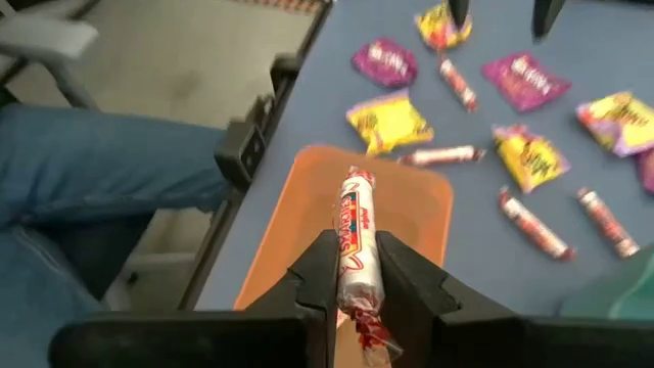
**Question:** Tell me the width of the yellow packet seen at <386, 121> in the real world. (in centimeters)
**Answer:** About 6.9 centimeters.

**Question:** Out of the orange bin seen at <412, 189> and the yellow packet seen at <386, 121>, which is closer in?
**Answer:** The orange bin.

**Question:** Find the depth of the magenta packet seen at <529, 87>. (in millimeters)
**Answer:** About 392 millimeters.

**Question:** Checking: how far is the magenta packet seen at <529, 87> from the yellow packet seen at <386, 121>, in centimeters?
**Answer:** About 19.2 centimeters.

